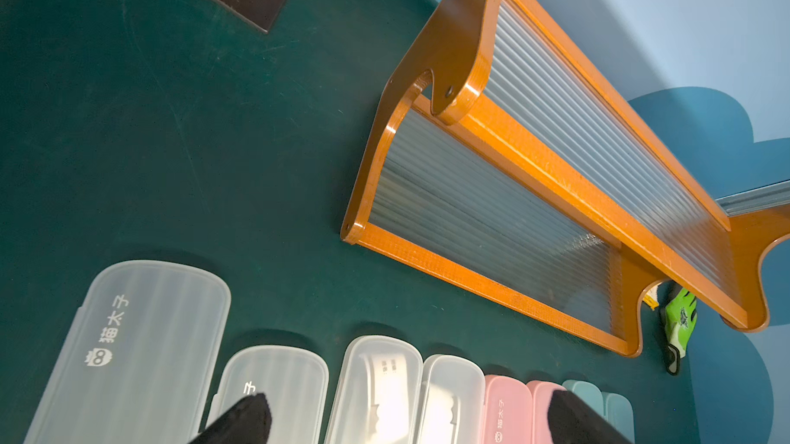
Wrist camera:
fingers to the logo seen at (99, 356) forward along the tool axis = 6 centimetres
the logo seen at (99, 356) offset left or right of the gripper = left by 18 centimetres
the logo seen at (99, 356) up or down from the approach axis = down
